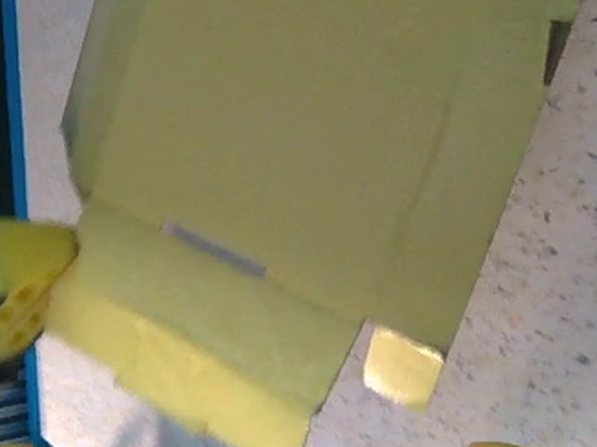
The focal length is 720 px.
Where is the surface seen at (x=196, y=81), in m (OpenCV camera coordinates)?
(-0.038, -0.052, 0.261)

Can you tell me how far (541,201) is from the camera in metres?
0.250

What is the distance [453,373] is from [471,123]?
11.2 cm

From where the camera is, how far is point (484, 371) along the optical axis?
0.900ft

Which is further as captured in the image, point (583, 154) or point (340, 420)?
point (340, 420)

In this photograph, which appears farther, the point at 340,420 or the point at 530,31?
the point at 340,420

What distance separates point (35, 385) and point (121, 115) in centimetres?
55.1

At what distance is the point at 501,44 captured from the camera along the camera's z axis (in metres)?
0.212

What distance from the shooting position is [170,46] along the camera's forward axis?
0.872 ft

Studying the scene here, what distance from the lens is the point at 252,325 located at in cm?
24.8

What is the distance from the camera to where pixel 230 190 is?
25.6cm

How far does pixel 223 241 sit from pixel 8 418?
1.943ft

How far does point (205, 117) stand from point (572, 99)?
125mm

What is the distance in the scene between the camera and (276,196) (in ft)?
0.809

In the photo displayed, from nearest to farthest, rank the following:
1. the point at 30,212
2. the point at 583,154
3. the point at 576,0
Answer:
the point at 576,0, the point at 583,154, the point at 30,212

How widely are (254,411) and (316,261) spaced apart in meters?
0.055

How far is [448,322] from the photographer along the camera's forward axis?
224mm

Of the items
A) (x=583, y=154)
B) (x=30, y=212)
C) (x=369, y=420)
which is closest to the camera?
(x=583, y=154)

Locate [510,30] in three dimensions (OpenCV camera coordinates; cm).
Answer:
(6.1, -5.6, 21.1)

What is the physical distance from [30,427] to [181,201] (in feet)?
1.944

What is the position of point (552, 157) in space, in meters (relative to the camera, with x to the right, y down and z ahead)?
(0.084, -0.022, 0.245)

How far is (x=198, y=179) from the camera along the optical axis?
0.860 feet

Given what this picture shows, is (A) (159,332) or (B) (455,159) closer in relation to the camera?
(B) (455,159)
